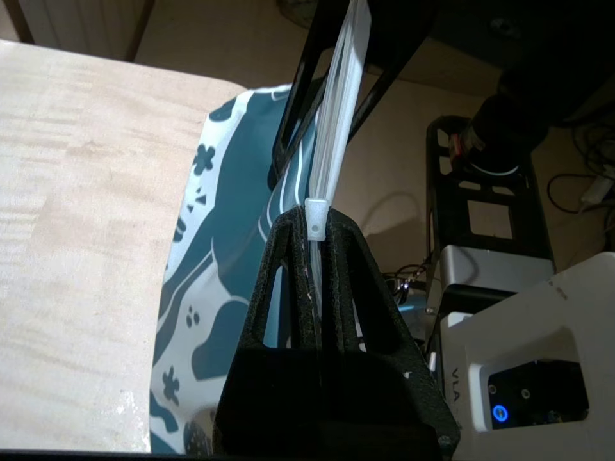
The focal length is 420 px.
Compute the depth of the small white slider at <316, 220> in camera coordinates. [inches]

It's 4.6 in away.

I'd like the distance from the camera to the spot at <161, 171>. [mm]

Close to 277 mm.

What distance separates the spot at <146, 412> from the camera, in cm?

Looks like 20.6 cm.

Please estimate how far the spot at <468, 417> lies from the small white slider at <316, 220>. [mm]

roughly 382 mm

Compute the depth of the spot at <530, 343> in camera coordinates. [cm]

34.8 cm, roughly.

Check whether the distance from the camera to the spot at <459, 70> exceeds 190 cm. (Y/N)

N

